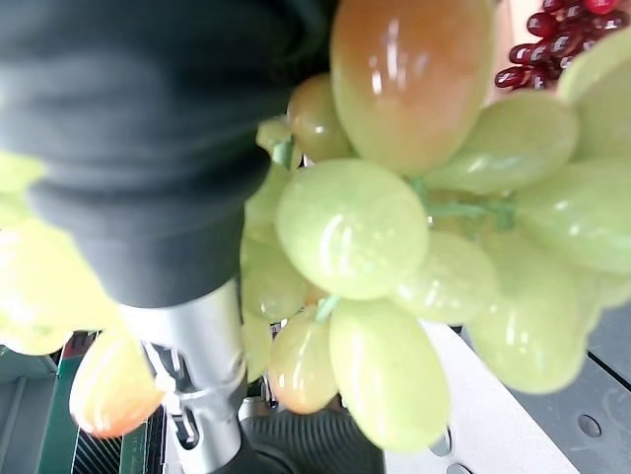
Depth estimate for the point at <461, 247>, please. Give it in mm. Tell me briefly.
Answer:
Approximately 75 millimetres.
Can you estimate how far the point at <461, 247> is from the point at <568, 105> (mm)? Tell me briefly.
Answer:
That's roughly 42 millimetres.
Give me the range from the camera to the point at <206, 242>. Give it in mm. Tell me briefly.
Answer:
61 millimetres, roughly.
Is the gap between the camera and the point at <287, 233> smaller than 200 millimetres?
Answer:
Yes.
How far is the point at <287, 233> to the point at <436, 420> (mm)? Tell me briefly.
Answer:
Straight line: 62 millimetres.
Range to the point at <436, 420> (mm)? Tell me briefly.
Answer:
It's about 82 millimetres away.
